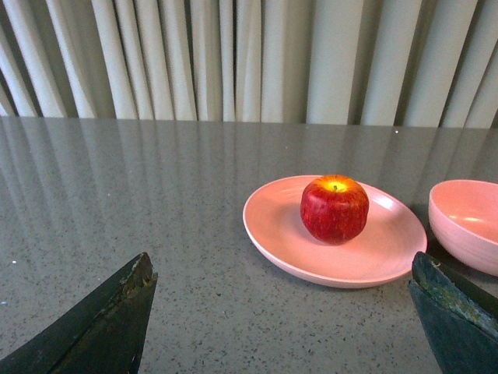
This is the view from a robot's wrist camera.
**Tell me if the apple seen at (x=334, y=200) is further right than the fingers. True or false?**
True.

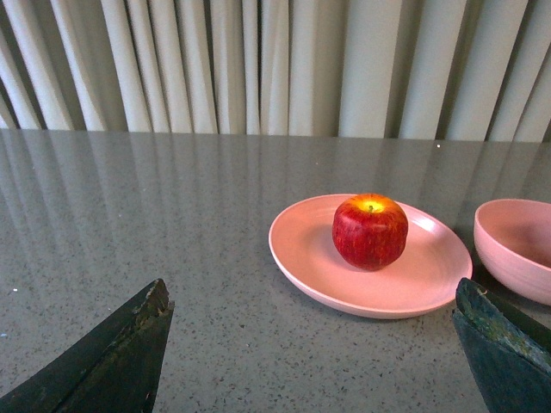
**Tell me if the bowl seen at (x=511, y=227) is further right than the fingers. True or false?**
True.

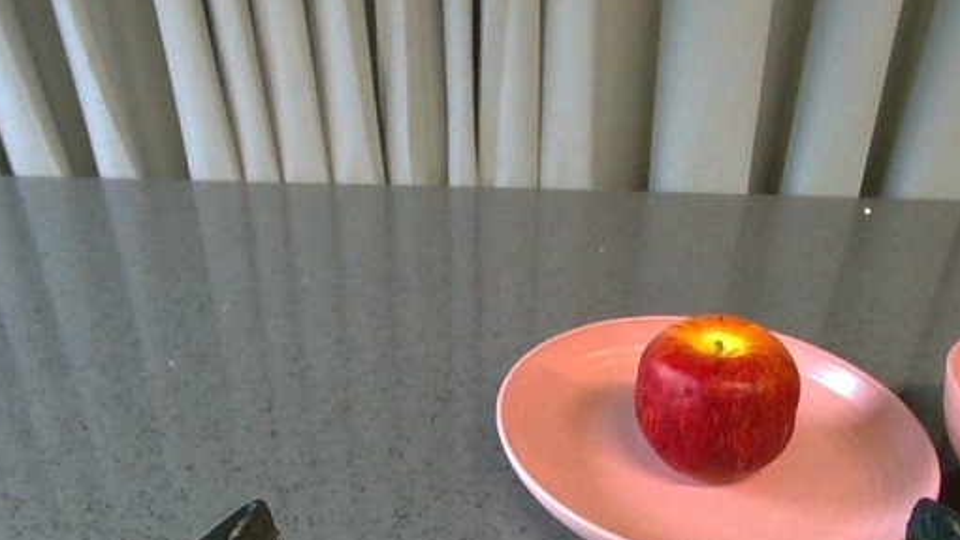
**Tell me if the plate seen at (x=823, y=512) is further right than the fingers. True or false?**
True.

